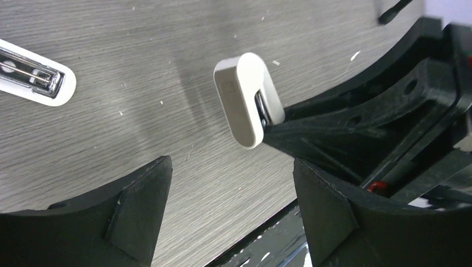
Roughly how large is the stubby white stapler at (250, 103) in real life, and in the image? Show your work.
True size ≈ 5.7 cm
Endpoints: (234, 57), (263, 136)
Size in pixels = √((263 - 234)² + (136 - 57)²) = 84 px
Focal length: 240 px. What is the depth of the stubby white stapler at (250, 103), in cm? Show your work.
Distance = focal length × true size / size in pixels = 240 × 5.7 / 84 = 16.3 cm
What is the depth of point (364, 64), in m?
0.388
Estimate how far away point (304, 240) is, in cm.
33.5
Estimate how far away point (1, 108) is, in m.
0.155
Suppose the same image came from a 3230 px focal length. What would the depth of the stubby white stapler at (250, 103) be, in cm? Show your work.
Distance = focal length × true size / size in pixels = 3230 × 5.7 / 84 = 219.2 cm
